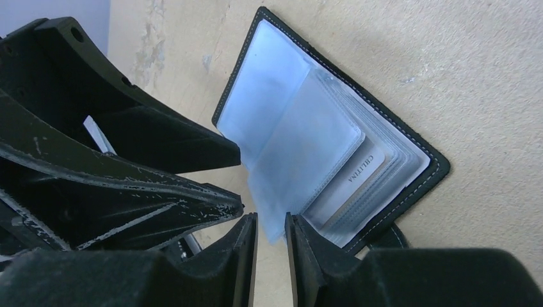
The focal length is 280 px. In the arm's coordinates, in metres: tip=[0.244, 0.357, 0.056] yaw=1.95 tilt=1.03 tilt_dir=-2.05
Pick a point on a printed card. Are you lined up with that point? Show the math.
Printed card: at (358, 181)
Going straight down, the gripper lands at: (323, 211)
Gap right in the image ≈ 0.037 m
Gap up in the image ≈ 0.024 m
Image right, in the arm's axes = (cos(yaw), sin(yaw)) = (cos(1.95), sin(1.95)) = (-0.370, 0.929)
Image up, in the arm's axes = (-sin(yaw), cos(yaw)) = (-0.929, -0.370)
Move = gap right * image right + gap up * image up = 0.037 * (-0.370, 0.929) + 0.024 * (-0.929, -0.370) = (-0.036, 0.025) m
New position = tip + move = (0.244, 0.357) + (-0.036, 0.025) = (0.208, 0.382) m
Length of the move = sqrt((-0.036)^2 + 0.025^2) = 0.044 m
Lined up (within 0.02 m)? 0.044 >= 0.02, so no
